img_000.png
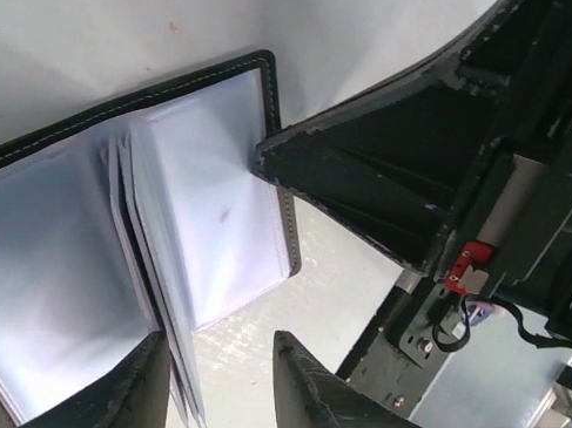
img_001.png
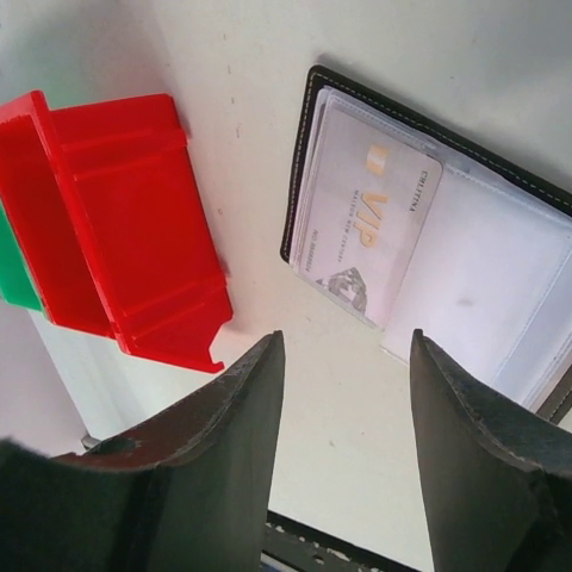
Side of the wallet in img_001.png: right.
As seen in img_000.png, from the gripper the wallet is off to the left.
